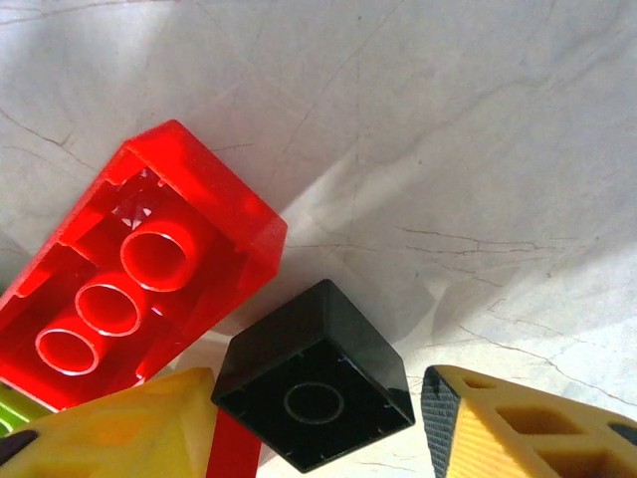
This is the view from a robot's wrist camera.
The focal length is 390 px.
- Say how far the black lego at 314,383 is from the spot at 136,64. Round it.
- approx. 7 cm
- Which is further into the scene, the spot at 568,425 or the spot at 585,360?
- the spot at 585,360
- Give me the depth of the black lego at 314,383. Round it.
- approx. 8 cm
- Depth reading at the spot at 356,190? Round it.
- approx. 8 cm
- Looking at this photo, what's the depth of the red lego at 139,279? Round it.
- approx. 7 cm
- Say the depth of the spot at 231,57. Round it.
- approx. 7 cm
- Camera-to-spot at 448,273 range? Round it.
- approx. 9 cm
